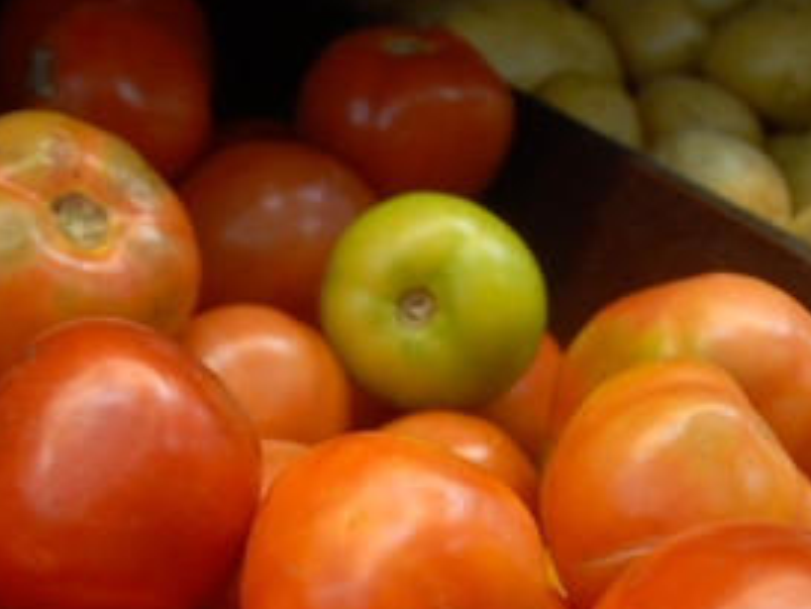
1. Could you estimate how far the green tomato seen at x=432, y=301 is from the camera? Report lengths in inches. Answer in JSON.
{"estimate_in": 20.1}
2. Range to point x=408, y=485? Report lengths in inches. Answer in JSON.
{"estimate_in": 15.1}
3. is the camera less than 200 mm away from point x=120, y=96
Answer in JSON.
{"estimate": false}
